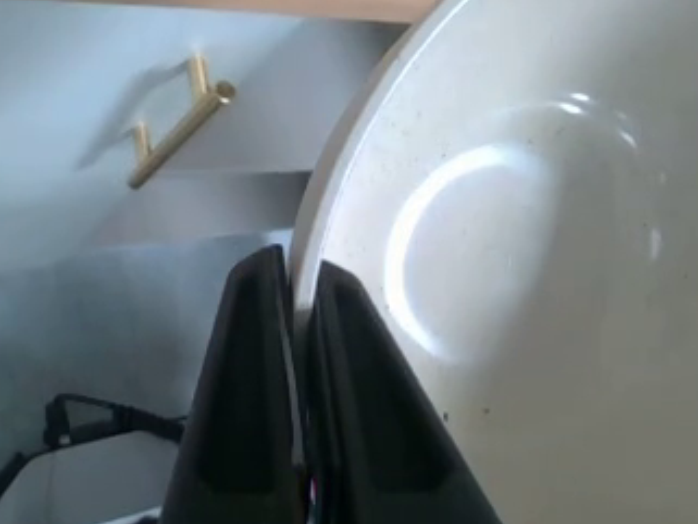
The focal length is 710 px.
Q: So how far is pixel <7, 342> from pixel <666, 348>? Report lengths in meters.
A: about 0.836 m
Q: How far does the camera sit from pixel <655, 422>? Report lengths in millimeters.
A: about 191 mm
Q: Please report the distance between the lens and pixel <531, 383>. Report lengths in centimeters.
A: about 18.9 cm
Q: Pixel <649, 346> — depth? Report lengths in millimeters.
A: about 195 mm
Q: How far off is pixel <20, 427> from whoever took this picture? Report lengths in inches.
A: about 33.5 in
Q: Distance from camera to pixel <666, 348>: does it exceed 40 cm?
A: no
